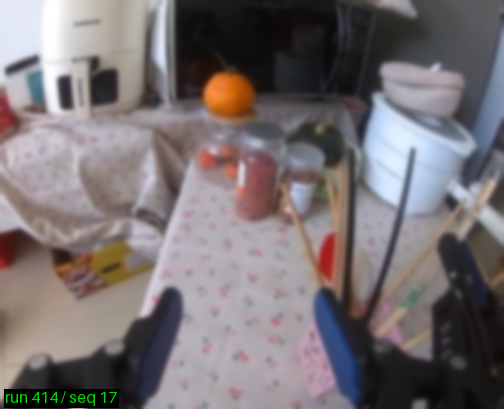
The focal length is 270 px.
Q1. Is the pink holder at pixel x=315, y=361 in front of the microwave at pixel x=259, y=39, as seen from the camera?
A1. yes

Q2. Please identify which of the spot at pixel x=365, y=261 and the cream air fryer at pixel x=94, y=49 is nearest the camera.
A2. spot at pixel x=365, y=261

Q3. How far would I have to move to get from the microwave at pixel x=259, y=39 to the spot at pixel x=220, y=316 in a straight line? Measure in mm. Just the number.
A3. 484

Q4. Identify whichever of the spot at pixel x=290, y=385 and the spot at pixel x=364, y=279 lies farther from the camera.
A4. spot at pixel x=290, y=385

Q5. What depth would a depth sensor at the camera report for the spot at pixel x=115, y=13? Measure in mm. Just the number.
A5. 371

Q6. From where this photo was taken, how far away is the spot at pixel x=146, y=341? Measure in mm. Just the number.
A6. 74

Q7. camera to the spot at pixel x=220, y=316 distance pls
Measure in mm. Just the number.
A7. 308

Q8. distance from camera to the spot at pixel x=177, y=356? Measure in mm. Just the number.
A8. 263

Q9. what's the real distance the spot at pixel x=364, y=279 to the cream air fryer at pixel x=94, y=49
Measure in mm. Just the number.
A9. 558

